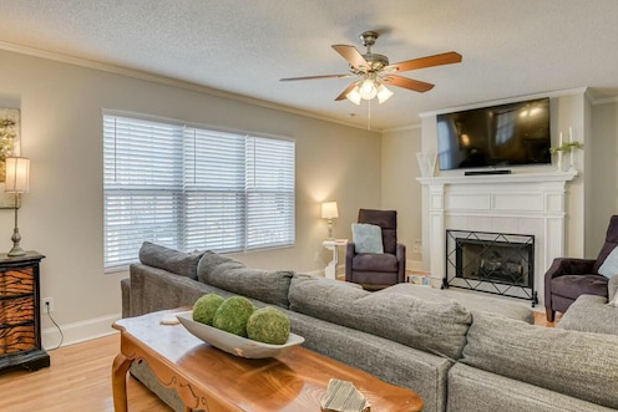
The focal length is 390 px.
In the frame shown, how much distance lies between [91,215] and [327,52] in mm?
2562

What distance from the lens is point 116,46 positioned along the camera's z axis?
3093mm

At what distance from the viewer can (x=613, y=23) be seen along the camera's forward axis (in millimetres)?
2633

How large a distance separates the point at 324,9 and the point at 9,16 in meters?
2.13

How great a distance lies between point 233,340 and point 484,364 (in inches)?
31.7

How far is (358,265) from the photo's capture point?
4857mm

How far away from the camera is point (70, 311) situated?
3395 millimetres

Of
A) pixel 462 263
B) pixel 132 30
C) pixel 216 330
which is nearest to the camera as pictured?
pixel 216 330

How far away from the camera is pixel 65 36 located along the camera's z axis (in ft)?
9.48

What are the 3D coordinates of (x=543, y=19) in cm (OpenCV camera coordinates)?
(159, -127, 259)

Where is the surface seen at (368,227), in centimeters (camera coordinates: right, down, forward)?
(80, 28, 523)

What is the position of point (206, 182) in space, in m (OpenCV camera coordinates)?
(-1.17, -0.27, 4.38)

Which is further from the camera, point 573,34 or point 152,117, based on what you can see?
point 152,117

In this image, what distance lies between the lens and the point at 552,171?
180 inches

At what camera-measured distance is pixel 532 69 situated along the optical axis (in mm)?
3636

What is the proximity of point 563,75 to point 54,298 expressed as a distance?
516cm

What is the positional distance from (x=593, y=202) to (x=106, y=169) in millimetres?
5619

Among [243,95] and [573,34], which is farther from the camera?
[243,95]

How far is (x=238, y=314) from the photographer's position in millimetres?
1406

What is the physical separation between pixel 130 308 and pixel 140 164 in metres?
1.51

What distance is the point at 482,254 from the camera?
5.26m

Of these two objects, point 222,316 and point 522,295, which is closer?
point 222,316

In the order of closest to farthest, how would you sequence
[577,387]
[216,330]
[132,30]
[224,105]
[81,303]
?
[577,387] < [216,330] < [132,30] < [81,303] < [224,105]
